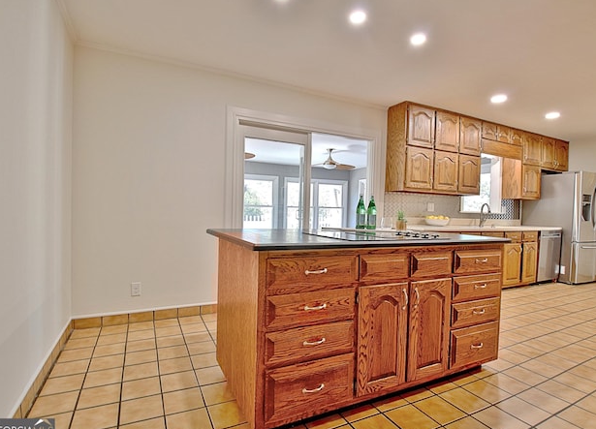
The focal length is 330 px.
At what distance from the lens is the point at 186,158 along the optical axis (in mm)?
3094

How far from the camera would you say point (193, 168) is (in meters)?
3.13

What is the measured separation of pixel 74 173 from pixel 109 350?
142 centimetres

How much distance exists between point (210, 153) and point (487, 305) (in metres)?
2.60

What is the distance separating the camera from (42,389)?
180 cm

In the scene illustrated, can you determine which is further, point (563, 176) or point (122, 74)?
point (563, 176)

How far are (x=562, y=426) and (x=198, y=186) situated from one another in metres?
3.01

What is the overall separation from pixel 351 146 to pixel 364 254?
16.3 feet

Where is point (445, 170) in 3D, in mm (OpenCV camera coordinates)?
(1912, -565, 4287)

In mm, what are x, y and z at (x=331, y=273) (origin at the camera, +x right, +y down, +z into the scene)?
(157, 273, 1522)

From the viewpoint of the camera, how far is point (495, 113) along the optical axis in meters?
4.30

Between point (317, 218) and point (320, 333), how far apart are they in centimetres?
730

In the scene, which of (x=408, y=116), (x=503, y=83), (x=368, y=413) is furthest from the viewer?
(x=408, y=116)

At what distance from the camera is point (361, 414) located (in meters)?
1.62

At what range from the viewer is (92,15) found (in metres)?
2.36

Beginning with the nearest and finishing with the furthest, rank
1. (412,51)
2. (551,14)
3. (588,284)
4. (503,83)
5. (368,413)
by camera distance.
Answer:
(368,413) < (551,14) < (412,51) < (503,83) < (588,284)

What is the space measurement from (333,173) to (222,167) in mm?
5998

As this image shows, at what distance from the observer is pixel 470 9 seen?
2151 millimetres

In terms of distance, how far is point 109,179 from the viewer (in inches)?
111

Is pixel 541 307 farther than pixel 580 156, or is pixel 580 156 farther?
pixel 580 156

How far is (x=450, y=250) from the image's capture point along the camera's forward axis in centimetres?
189

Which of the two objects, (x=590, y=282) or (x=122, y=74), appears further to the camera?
(x=590, y=282)

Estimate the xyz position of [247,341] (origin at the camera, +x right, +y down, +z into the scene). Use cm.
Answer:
(-23, 57, 147)
